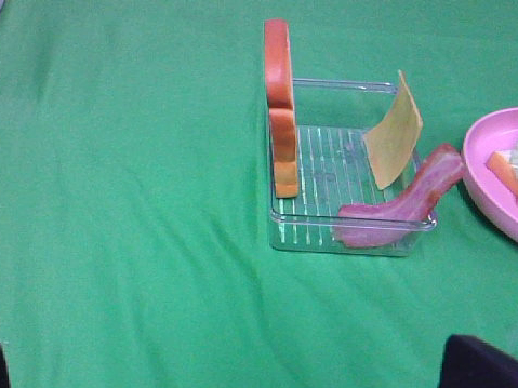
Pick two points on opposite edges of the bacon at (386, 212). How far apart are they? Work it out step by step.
Real size: about 11.1 cm
Edge pixels: (342, 240), (464, 164)
Apparent size = sqrt((464 - 342)^2 + (240 - 164)^2) = 144 px
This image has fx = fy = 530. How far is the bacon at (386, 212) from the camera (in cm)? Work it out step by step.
Distance from the camera = focal length * real size / apparent size = 530 * 11.1 / 144 = 40.9 cm
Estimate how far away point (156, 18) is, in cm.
70.5
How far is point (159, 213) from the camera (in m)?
0.485
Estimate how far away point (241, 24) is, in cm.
70.8
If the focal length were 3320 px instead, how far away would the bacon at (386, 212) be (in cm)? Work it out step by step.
Distance from the camera = focal length * real size / apparent size = 3320 * 11.1 / 144 = 255.9 cm
